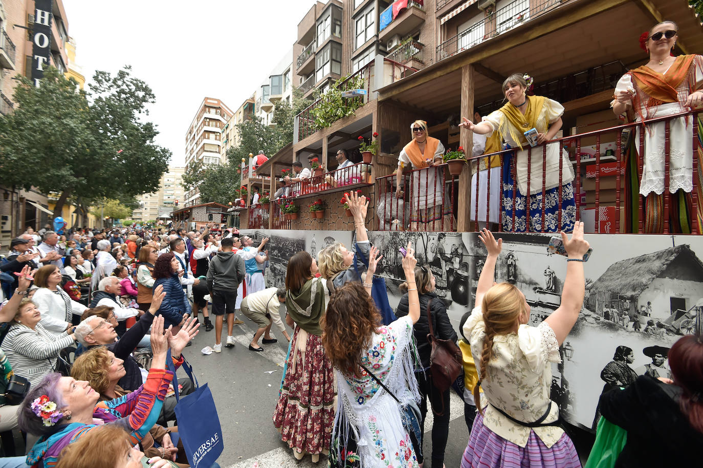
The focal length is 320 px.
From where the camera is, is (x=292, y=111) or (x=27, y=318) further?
(x=292, y=111)

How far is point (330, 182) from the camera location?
8.20 metres

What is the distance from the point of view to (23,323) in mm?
3252

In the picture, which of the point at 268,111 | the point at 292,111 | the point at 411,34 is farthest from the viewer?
the point at 268,111

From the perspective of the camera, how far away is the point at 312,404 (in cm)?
316

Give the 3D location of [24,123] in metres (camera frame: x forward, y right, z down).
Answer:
(16.08, -16.17, -5.48)

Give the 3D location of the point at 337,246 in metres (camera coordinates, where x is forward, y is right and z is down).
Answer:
(3.40, -0.14, 0.13)

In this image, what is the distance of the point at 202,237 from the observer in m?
8.35

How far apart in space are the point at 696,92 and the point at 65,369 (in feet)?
20.5

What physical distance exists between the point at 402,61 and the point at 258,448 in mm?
18117

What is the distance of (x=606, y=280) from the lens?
3109 mm

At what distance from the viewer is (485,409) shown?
2.04 metres

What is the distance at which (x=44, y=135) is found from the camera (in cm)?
1616

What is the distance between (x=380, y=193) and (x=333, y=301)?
5.18m

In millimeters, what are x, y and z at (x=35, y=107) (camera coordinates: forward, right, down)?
(16250, -15805, -6309)

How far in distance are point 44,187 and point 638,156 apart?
23628 mm

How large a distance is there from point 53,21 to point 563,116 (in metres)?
33.8

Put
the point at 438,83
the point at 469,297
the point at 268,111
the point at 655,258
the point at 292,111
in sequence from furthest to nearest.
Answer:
the point at 268,111 → the point at 292,111 → the point at 438,83 → the point at 469,297 → the point at 655,258

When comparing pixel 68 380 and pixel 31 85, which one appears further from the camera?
pixel 31 85

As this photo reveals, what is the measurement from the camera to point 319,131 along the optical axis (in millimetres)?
9562

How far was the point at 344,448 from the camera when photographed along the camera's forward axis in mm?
2291

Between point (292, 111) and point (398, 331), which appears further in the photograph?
point (292, 111)

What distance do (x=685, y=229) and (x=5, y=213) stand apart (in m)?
27.6
